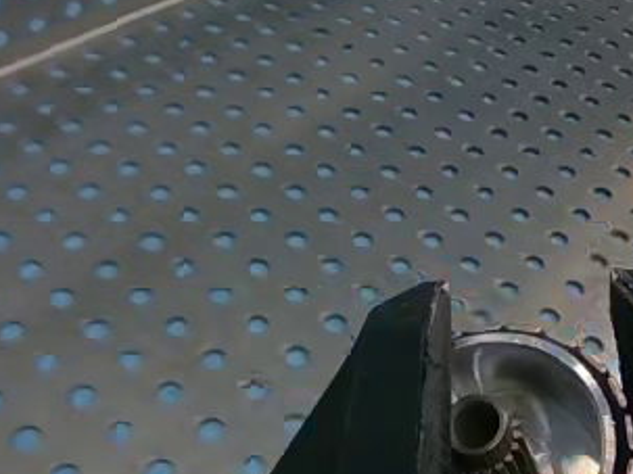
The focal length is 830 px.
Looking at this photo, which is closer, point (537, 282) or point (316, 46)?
point (537, 282)

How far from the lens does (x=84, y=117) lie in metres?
0.28

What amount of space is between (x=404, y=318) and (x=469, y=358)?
0.02m

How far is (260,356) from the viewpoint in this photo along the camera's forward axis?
221mm

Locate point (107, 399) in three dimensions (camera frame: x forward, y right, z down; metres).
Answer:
(0.213, -0.050, 0.039)

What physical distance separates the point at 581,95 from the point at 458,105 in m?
0.05

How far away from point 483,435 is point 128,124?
21.1cm

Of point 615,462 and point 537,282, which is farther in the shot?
point 537,282

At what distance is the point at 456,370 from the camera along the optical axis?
0.10m

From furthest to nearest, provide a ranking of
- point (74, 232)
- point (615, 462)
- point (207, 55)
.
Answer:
point (207, 55) → point (74, 232) → point (615, 462)

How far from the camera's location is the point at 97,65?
0.30 m

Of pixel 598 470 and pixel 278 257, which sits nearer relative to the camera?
pixel 598 470

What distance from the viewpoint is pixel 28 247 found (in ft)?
0.80

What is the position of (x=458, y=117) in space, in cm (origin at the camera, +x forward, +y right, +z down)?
(28.8, 5.0, -4.2)

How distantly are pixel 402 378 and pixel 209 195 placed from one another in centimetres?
18.9

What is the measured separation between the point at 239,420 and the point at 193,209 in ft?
0.24

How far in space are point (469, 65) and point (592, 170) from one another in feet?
0.22

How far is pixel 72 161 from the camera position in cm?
26.9

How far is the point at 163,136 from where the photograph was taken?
27.7 centimetres

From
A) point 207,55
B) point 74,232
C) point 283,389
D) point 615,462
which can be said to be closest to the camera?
point 615,462

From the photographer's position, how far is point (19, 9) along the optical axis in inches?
11.53

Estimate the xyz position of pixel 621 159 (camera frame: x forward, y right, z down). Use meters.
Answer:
(0.277, 0.107, -0.027)

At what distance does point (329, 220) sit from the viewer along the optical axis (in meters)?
0.26
